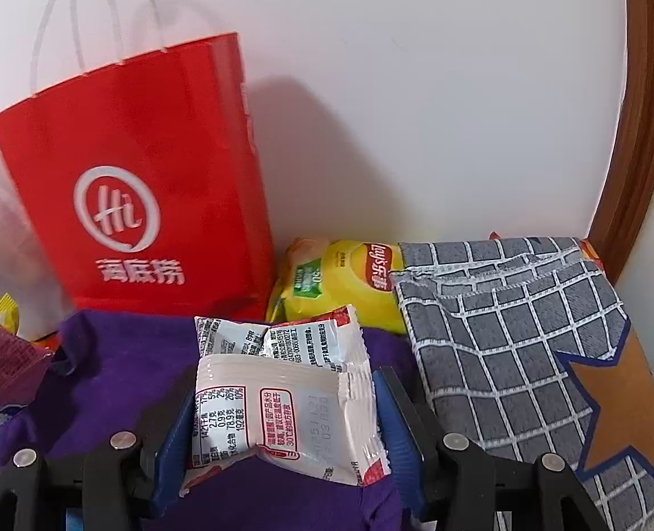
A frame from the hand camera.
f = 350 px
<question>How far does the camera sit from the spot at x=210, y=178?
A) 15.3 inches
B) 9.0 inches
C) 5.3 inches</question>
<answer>B)</answer>
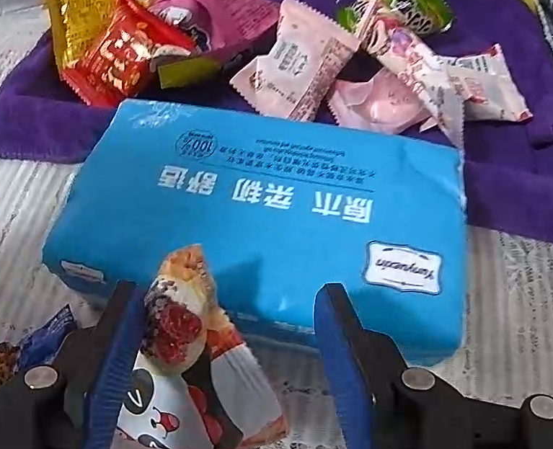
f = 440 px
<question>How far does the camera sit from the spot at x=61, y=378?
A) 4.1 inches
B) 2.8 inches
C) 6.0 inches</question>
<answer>B)</answer>
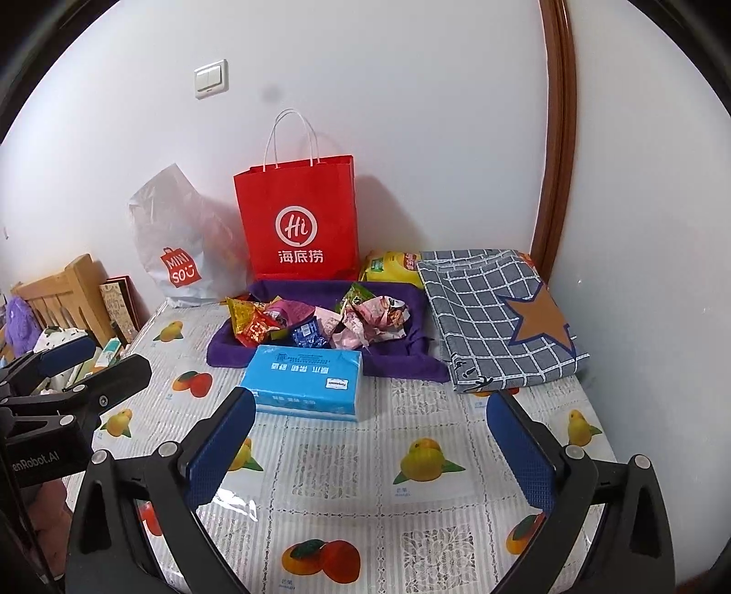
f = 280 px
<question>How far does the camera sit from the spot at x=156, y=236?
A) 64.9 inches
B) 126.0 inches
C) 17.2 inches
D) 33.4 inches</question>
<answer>C)</answer>
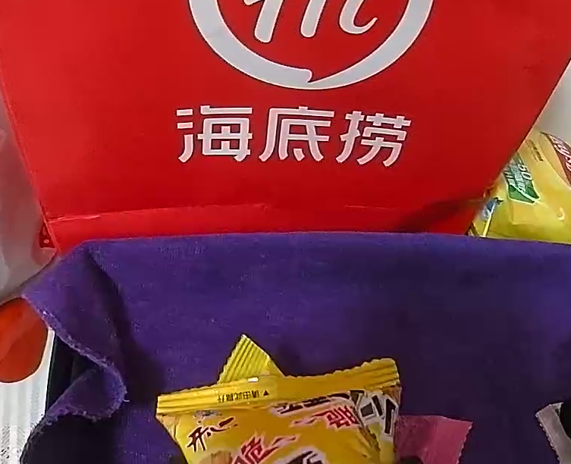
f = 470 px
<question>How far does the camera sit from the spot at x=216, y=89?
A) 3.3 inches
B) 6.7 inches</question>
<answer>B)</answer>
